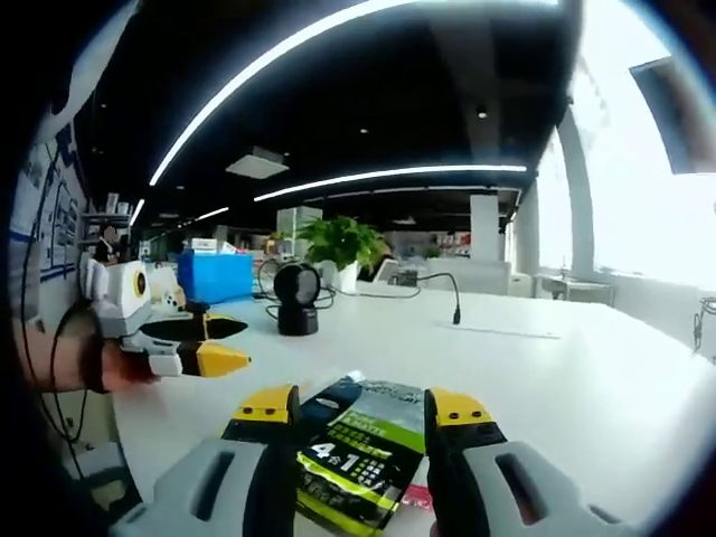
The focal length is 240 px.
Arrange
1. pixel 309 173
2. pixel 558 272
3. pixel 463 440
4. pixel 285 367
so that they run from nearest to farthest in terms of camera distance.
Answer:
pixel 463 440 → pixel 285 367 → pixel 558 272 → pixel 309 173

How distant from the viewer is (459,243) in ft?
17.50

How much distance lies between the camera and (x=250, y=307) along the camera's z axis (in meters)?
0.59

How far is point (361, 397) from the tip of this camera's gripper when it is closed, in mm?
96

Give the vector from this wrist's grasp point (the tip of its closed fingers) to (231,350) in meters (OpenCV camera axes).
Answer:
(-0.135, 0.010, 0.046)

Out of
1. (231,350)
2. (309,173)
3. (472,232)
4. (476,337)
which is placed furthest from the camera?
(472,232)

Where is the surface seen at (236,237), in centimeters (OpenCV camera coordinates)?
(-339.3, -94.6, 515.5)

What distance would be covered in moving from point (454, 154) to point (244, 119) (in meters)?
3.23

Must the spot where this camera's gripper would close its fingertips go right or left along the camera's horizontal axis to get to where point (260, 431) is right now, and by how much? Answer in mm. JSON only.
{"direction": "left", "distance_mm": 51}

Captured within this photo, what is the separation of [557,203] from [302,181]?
460.6 cm

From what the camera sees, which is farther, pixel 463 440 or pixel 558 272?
pixel 558 272

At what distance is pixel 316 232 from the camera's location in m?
0.87

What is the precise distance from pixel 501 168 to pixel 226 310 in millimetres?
4238

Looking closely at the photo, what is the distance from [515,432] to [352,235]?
808 mm

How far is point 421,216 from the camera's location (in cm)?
562.1

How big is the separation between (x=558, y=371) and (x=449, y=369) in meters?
0.18

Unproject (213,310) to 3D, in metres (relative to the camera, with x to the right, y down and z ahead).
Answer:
(-0.416, 0.090, 0.511)

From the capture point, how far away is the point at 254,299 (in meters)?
0.69

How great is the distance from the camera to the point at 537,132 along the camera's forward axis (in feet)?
7.28

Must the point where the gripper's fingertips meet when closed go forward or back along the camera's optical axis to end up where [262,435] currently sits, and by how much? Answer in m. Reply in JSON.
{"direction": "back", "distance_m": 0.067}

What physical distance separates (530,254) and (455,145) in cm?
255.8

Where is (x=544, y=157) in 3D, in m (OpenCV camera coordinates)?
(2.723, -1.886, 2.682)

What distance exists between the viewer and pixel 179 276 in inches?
20.91

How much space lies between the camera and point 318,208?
5.56 meters

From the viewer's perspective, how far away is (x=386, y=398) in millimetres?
198

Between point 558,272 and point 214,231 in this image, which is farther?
point 214,231

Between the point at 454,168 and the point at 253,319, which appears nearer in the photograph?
the point at 253,319
